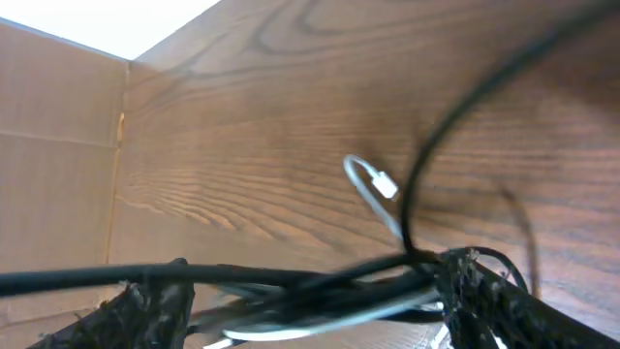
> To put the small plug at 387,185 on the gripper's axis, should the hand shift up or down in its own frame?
down
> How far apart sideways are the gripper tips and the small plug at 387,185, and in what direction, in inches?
2.6 in right
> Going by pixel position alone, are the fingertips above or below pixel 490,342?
above
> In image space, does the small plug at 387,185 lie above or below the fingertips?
above
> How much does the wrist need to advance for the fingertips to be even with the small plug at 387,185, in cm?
16.5 cm
